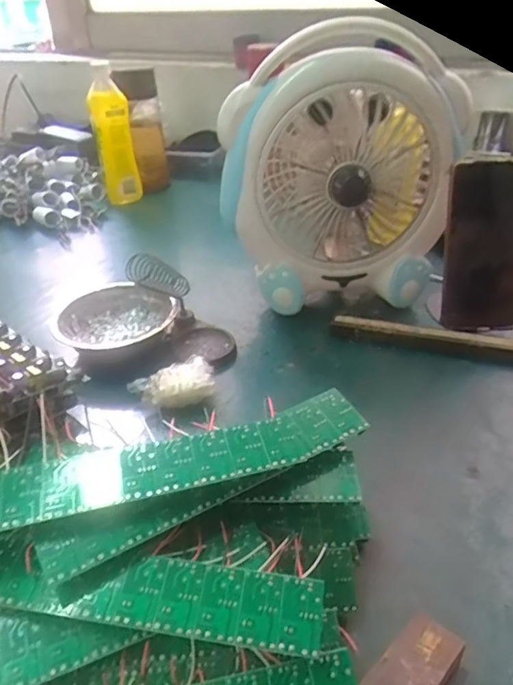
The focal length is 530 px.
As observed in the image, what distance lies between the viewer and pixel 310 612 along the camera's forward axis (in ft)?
0.868

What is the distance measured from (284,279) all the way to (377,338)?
0.115 metres

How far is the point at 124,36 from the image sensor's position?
3.383 feet

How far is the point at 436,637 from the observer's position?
0.960 feet

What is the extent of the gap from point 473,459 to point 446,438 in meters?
0.028

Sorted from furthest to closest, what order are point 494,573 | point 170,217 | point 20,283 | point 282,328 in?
point 170,217 > point 20,283 > point 282,328 > point 494,573

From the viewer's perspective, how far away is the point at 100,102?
787 millimetres

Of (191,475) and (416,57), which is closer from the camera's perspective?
(191,475)

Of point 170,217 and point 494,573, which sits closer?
point 494,573

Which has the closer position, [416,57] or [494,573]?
[494,573]

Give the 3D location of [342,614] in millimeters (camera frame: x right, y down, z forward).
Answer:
(51, 161, 314)

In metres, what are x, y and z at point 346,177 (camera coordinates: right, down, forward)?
(0.084, -0.154, 0.497)

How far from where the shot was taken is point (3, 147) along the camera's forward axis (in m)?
1.168

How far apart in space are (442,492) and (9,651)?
0.971 feet

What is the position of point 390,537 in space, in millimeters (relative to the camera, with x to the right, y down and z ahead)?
(93, 135, 367)

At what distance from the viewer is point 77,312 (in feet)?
1.857

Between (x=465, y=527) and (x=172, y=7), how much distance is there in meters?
0.959

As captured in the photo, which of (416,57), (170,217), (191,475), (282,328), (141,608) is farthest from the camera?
(170,217)

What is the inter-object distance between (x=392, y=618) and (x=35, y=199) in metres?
0.768

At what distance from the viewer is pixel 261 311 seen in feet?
1.977

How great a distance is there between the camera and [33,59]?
3.620 ft

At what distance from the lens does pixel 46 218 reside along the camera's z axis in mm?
804

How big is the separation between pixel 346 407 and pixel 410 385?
16.7cm
